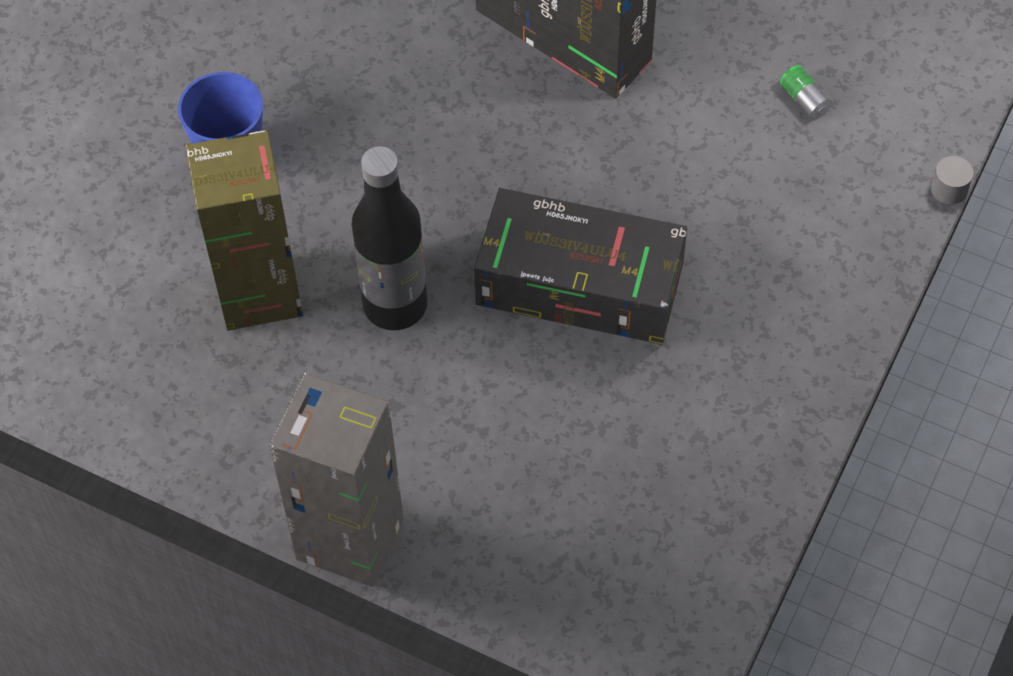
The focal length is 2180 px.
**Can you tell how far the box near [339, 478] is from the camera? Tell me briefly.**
About 170 centimeters from the camera.

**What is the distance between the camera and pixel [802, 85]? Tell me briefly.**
Around 210 centimeters.

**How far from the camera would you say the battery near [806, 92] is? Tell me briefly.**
That's 209 centimeters.

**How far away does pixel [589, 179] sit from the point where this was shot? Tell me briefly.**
Its depth is about 208 centimeters.

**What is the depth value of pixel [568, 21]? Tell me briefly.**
Around 207 centimeters.

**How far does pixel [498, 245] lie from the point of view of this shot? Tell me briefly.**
Estimated at 196 centimeters.

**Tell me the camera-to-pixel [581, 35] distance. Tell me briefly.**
It's 208 centimeters away.

